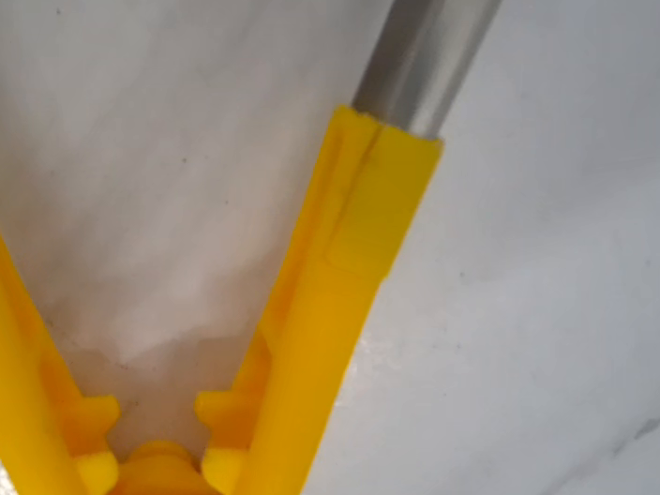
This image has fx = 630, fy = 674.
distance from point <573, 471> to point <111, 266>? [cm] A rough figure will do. 11
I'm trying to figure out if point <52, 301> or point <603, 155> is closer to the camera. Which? point <52, 301>
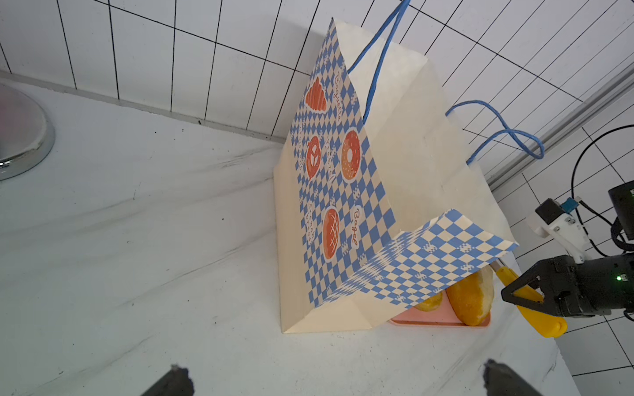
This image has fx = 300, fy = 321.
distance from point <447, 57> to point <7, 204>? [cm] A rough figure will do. 69
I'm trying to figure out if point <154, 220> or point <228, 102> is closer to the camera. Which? point <154, 220>
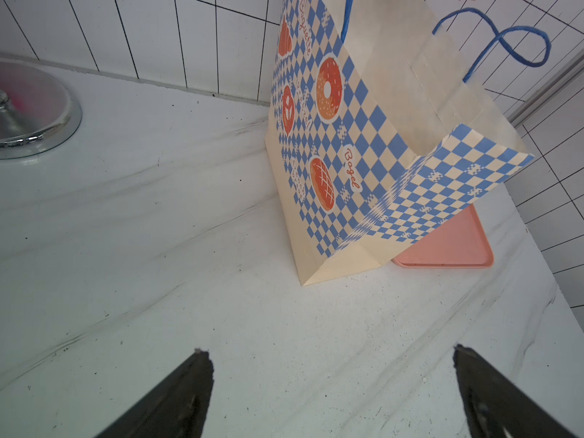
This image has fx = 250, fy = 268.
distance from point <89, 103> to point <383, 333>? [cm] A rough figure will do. 57
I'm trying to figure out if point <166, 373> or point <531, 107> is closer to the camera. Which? point <166, 373>
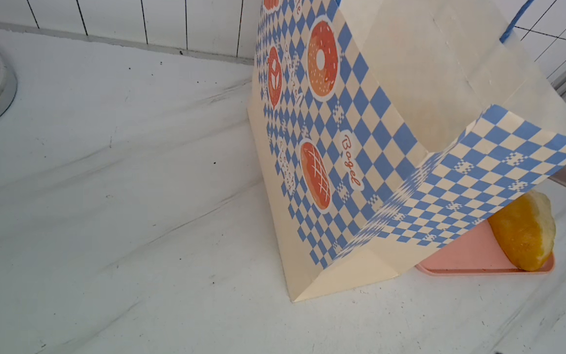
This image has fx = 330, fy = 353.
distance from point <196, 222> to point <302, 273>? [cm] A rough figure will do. 15
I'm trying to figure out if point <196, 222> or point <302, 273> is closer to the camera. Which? point <302, 273>
